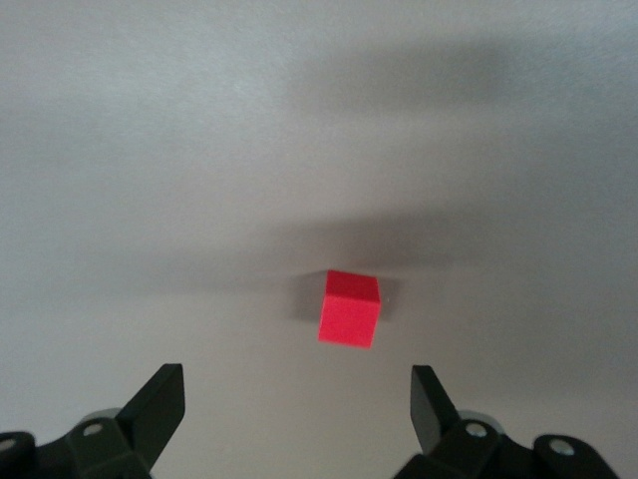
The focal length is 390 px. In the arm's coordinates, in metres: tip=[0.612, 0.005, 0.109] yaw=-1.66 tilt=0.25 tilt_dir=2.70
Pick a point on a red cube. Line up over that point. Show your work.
Red cube: at (351, 309)
Going straight down, the gripper lands at: (321, 283)
Offset right in the image ≈ 0.022 m
Offset up in the image ≈ 0.000 m
Image right, in the arm's axes = (cos(yaw), sin(yaw)) = (cos(-1.66), sin(-1.66)) = (-0.089, -0.996)
Image up, in the arm's axes = (-sin(yaw), cos(yaw)) = (0.996, -0.089)
Move = offset right * image right + offset up * image up = 0.022 * (-0.089, -0.996) + 0.000 * (0.996, -0.089) = (-0.002, -0.022) m
Target = tip + move = (0.612, 0.005) + (-0.002, -0.022) = (0.610, -0.017) m
Distance to move = sqrt((-0.002)^2 + (-0.022)^2) = 0.022 m
Lined up before moving (within 0.02 m)? 0.022 >= 0.02, so no
